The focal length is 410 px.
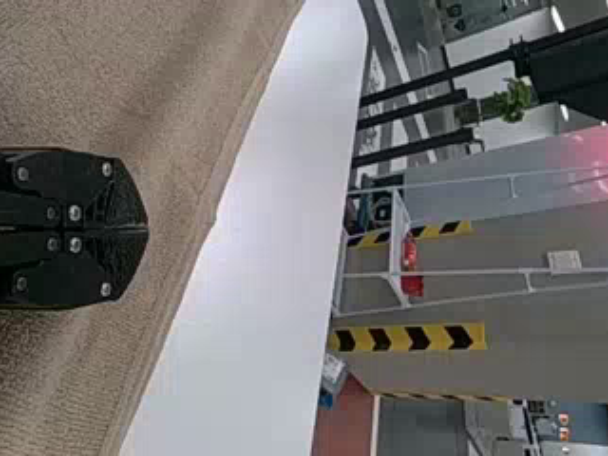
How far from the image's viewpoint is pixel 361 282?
2.318 metres

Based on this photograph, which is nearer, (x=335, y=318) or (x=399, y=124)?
(x=335, y=318)

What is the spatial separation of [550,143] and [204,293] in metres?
2.631

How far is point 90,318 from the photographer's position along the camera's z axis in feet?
0.643

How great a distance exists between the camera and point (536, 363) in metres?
1.979

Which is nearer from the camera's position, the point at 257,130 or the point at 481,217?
the point at 257,130

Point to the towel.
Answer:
(190, 122)

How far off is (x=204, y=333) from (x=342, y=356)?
2171 millimetres

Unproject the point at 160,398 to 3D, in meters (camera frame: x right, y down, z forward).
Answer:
(-0.084, 0.099, 0.236)

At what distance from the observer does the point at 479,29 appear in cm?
997.1

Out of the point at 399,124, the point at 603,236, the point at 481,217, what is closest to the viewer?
the point at 603,236

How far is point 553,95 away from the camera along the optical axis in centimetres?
179.3

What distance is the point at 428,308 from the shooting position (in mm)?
2071

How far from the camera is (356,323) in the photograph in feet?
7.222

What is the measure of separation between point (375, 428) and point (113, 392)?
2.905 meters

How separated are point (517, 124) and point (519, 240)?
27.836ft

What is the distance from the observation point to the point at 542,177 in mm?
2250

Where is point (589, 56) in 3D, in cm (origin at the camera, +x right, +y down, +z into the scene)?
(114.0, -68.8, 168.5)
